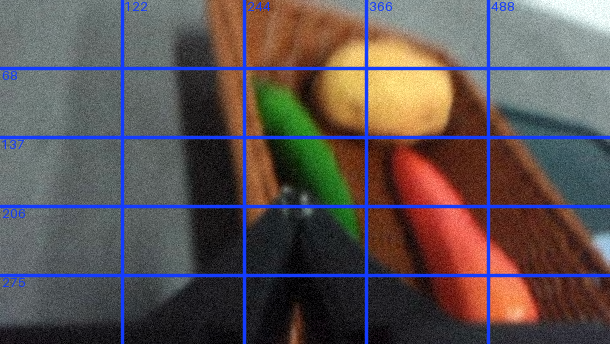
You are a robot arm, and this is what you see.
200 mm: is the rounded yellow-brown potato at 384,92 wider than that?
No
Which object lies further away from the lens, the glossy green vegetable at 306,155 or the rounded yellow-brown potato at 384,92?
The rounded yellow-brown potato
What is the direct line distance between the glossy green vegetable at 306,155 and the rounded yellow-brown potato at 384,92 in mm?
77 mm
